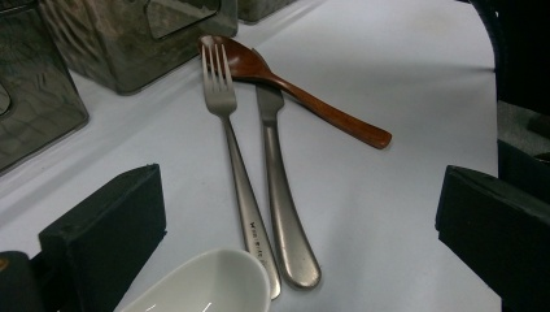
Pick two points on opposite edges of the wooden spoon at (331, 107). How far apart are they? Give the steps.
Physical size ≈ 14.8 cm
Endpoints: (227, 56), (391, 136)
Size in pixels = √((391 − 227)² + (136 − 56)²) = 182 px
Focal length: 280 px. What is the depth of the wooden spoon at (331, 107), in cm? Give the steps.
Distance = focal length × physical size ÷ size in pixels = 280 × 14.8 ÷ 182 = 22.8 cm
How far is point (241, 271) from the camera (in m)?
0.118
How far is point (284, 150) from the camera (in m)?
0.195
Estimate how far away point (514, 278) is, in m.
0.063
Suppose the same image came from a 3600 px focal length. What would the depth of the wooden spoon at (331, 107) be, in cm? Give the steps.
Distance = focal length × physical size ÷ size in pixels = 3600 × 14.8 ÷ 182 = 292.7 cm
